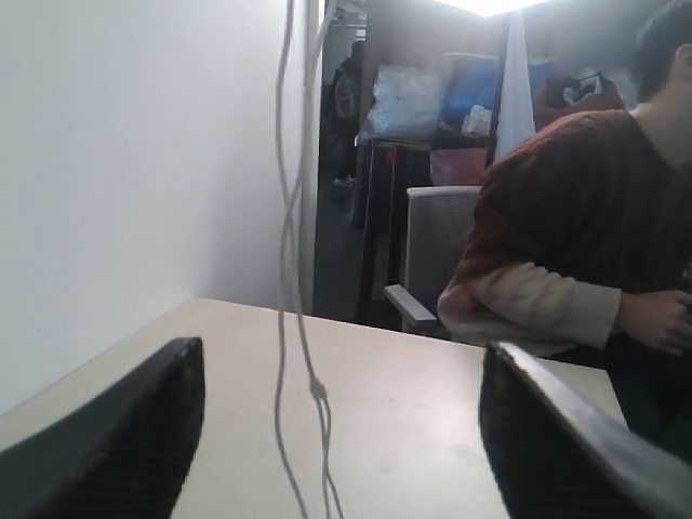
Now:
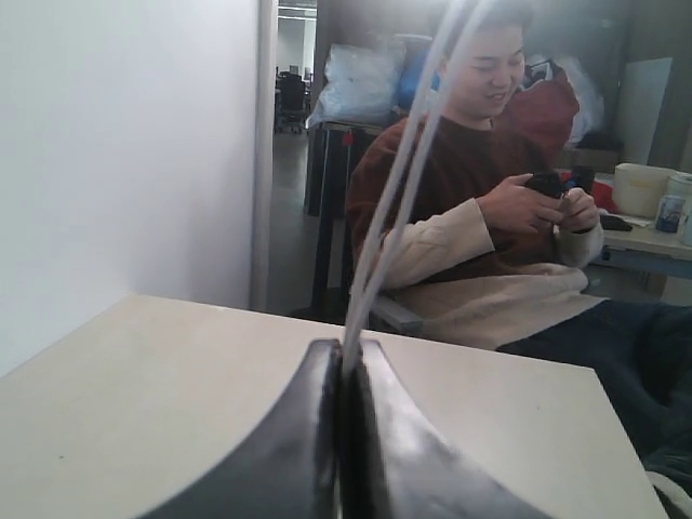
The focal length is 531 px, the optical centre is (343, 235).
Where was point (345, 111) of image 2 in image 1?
[393, 129]
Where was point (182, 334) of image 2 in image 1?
[235, 330]
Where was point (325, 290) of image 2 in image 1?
[370, 301]
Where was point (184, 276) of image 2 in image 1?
[237, 282]
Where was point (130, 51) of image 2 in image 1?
[195, 88]
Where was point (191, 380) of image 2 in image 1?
[242, 366]
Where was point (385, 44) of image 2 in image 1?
[433, 63]
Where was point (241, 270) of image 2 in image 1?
[289, 279]
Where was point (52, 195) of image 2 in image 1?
[132, 210]
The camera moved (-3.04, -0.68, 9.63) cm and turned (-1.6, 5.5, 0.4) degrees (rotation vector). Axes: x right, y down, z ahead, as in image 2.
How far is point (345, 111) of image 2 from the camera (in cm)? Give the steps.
Same point in image 1: (393, 129)
Lens distortion: small
Corrected for the turn = (393, 129) rotated by (1.6, -5.5, -0.4) degrees = (341, 114)
Disparity in x = 341 - 345 = -4 px, too small to triangulate
Estimated depth ≈ 348.7 cm
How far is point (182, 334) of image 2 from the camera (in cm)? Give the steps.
Same point in image 1: (235, 330)
Lens distortion: small
Corrected for the turn = (235, 330) rotated by (1.6, -5.5, -0.4) degrees = (182, 318)
Disparity in y = 318 - 334 = -16 px
Pixels from centre = 318 - 235 = 83 px
Depth = (focal length × move down - pixels from centre × move ahead) / disparity = (531 × (-0.68) - 83 × 9.63) / (-16) = (-361.08 - 799.29) / (-16) = -1160.37 / (-16) = 72.5 cm
